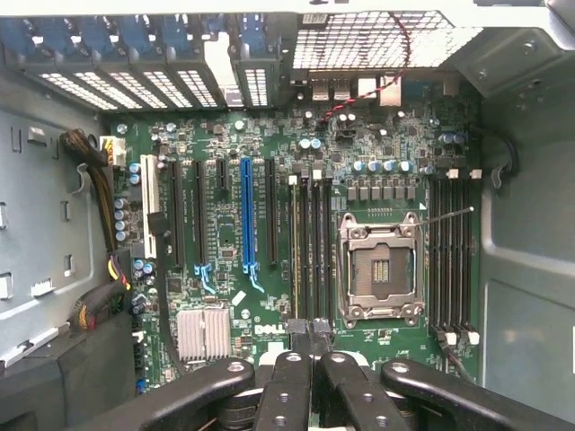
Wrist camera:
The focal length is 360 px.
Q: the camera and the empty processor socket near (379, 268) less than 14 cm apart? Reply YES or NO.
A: NO
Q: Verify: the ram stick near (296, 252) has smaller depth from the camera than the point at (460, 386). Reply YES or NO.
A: NO
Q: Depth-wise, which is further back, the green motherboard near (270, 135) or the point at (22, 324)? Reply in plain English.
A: In terms of distance to the camera, between the green motherboard near (270, 135) and the point at (22, 324) the larger belongs to the green motherboard near (270, 135).
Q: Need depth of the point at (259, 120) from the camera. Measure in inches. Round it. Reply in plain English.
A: The depth of the point at (259, 120) is 12 in.
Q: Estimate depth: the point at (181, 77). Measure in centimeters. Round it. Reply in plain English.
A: The camera is separated from the point at (181, 77) by 22 cm.
